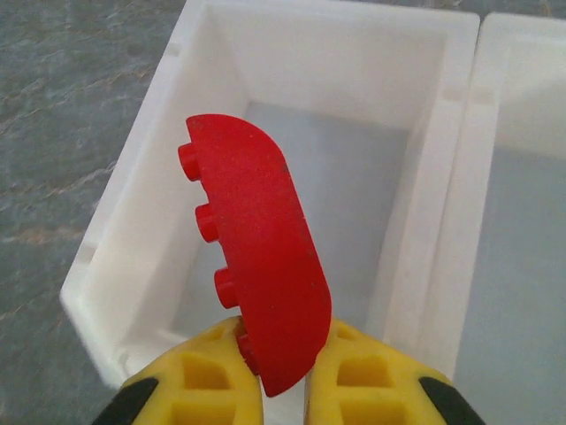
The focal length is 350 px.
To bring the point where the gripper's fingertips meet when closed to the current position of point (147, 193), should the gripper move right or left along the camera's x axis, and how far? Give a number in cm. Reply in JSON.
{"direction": "left", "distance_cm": 5.8}

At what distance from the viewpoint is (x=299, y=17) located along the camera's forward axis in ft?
0.47

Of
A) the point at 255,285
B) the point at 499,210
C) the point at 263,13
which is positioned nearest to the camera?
the point at 255,285

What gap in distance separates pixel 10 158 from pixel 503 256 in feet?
1.04

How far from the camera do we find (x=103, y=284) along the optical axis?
0.13m

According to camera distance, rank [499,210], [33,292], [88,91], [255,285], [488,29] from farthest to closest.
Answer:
[88,91]
[33,292]
[499,210]
[488,29]
[255,285]

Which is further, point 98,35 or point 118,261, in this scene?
point 98,35

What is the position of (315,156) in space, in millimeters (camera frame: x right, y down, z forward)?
(17, -31, 203)

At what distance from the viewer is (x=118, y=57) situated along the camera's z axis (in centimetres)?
25.1

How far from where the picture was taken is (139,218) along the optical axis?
0.14 meters

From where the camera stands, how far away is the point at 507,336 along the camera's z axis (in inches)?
6.47

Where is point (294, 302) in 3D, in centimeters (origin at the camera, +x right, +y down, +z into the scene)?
(0.2, 1.9, 7.1)

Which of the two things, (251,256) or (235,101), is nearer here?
(251,256)

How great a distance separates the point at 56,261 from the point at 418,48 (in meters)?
0.23

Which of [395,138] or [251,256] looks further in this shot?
[395,138]

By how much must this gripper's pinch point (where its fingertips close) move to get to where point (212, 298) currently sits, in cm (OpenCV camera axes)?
(-4.1, 1.4, 9.7)

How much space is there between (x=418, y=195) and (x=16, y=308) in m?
0.24

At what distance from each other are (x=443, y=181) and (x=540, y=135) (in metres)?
0.10

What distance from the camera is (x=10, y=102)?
0.837 feet

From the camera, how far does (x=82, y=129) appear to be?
238mm

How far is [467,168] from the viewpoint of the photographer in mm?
111

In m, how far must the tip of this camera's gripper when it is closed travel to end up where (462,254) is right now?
0.06

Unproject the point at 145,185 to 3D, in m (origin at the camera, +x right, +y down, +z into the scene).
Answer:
(-0.057, -0.010, 0.139)

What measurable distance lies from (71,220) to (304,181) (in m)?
0.15

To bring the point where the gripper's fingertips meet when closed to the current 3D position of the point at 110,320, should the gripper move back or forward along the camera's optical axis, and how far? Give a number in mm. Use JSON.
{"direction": "forward", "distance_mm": 45}

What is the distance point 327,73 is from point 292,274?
5.07 inches

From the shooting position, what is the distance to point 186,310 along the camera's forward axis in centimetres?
19.0
